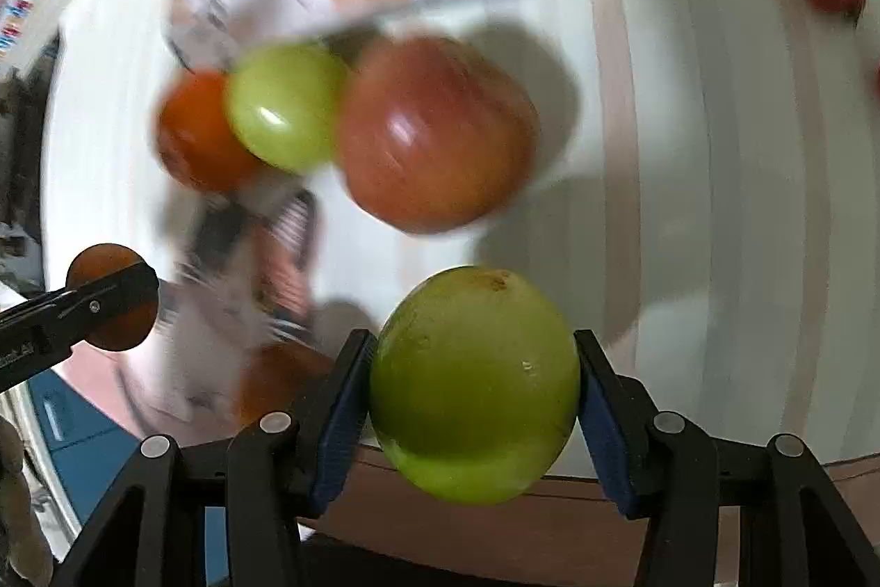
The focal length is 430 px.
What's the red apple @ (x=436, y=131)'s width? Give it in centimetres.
5.7 cm
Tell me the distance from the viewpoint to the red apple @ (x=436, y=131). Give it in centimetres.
10.9 cm
